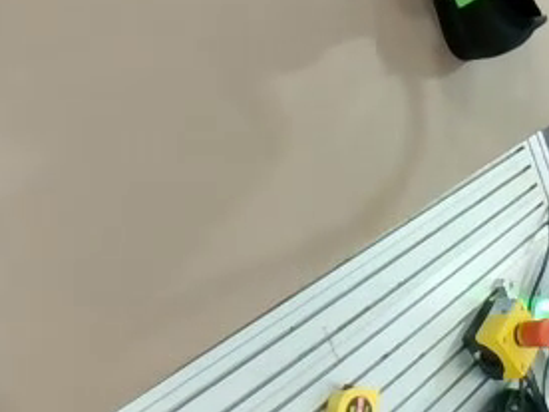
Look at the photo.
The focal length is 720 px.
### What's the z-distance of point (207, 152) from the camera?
530 mm.

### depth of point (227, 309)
520 mm.

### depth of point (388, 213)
634 mm.

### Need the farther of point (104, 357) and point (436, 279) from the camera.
Point (436, 279).

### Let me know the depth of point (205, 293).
510 mm.

